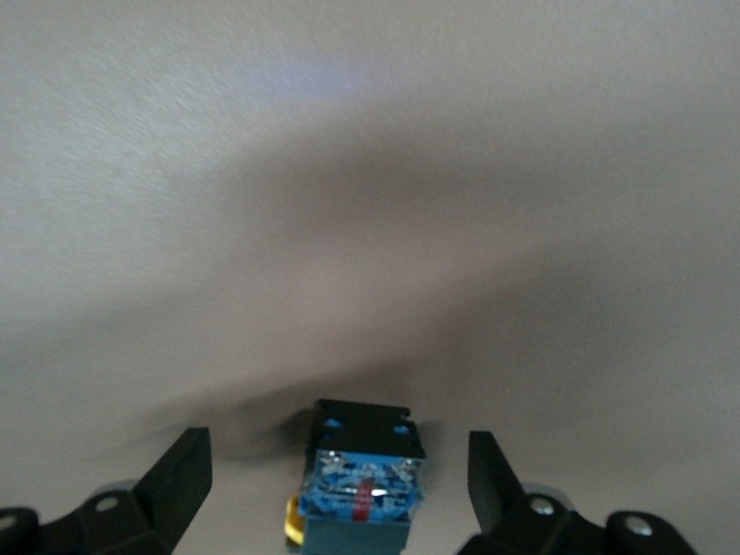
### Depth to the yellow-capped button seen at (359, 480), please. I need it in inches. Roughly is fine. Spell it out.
five inches

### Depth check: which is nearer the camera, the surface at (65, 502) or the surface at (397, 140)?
the surface at (397, 140)

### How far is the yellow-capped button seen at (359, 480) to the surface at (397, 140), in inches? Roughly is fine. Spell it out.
four inches

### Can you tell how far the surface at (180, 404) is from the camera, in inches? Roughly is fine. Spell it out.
six inches

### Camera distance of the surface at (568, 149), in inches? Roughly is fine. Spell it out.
six inches

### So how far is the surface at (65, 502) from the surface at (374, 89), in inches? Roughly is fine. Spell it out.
seven inches

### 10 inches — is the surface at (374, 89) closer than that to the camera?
yes

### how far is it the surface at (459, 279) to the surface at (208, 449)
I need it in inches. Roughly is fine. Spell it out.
four inches

